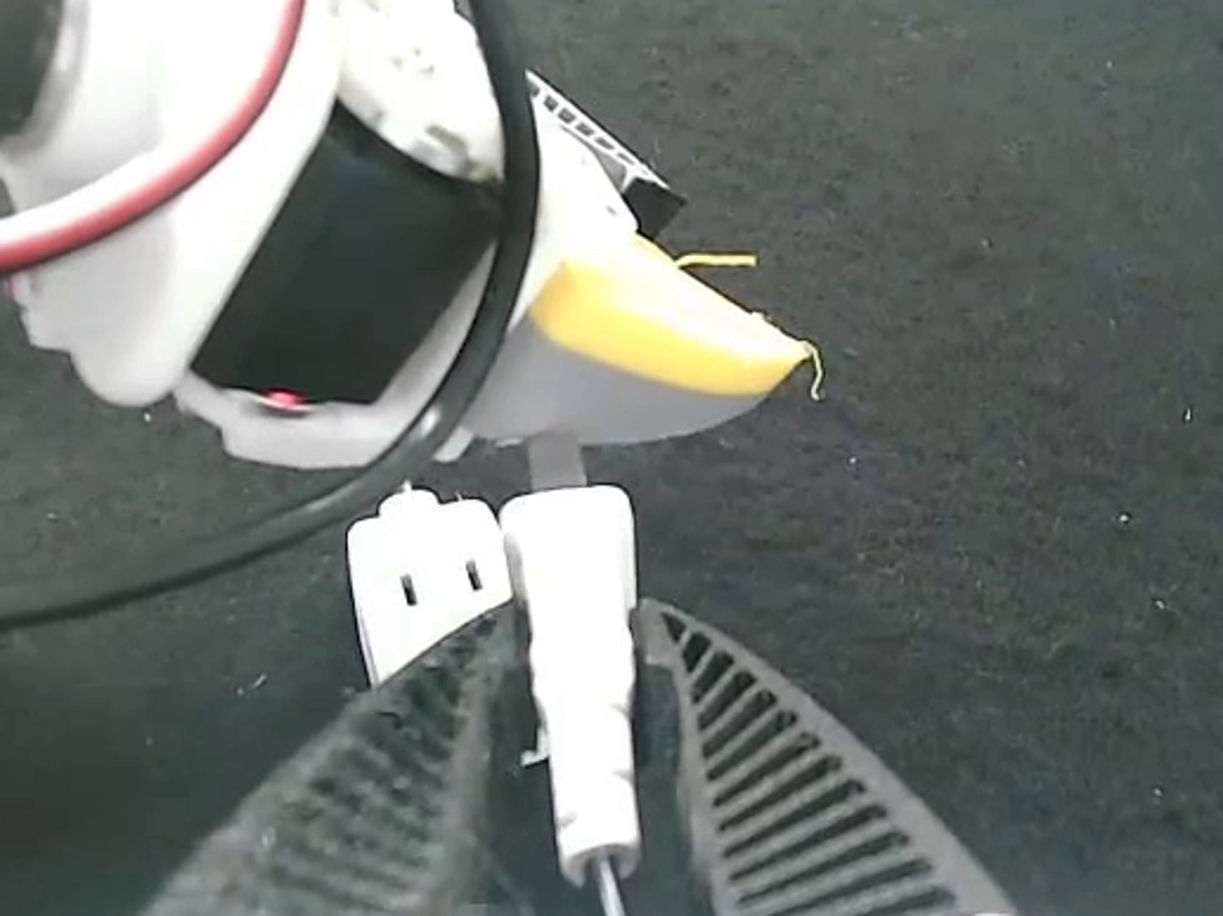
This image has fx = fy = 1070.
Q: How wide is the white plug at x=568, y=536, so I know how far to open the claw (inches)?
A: 0.5 inches.
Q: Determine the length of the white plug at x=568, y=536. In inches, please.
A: 1.7 inches.
